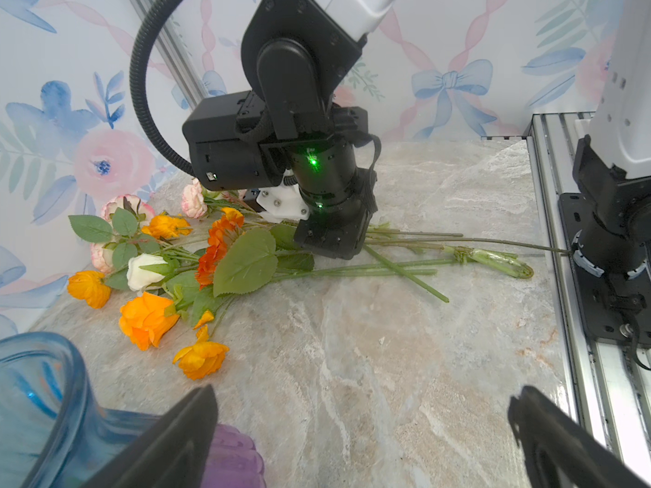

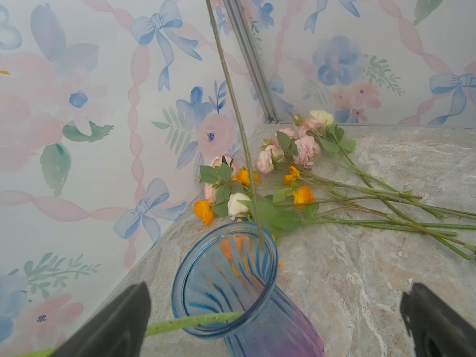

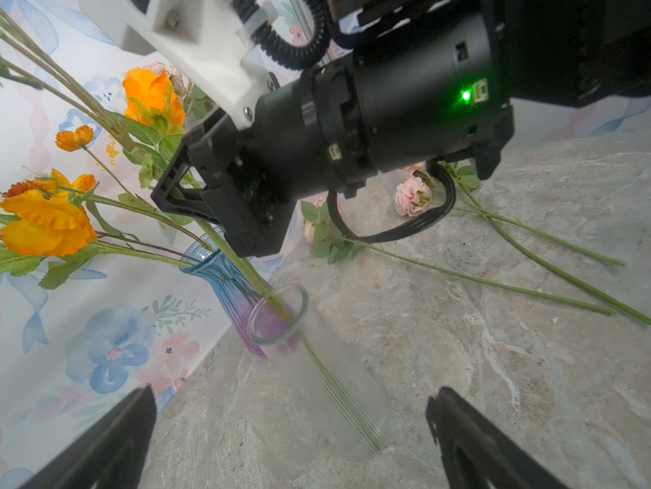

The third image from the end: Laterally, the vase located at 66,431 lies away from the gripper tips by 0.121 m left.
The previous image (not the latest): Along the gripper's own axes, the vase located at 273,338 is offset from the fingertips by 0.001 m left, 0.186 m down and 0.093 m forward.
